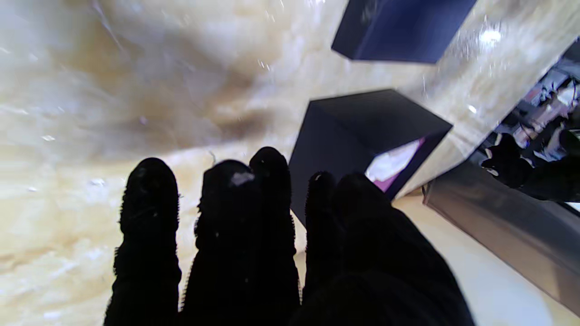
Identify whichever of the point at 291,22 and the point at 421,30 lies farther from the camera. the point at 421,30
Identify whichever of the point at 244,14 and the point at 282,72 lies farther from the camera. the point at 282,72
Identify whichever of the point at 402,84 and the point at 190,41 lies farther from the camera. the point at 402,84
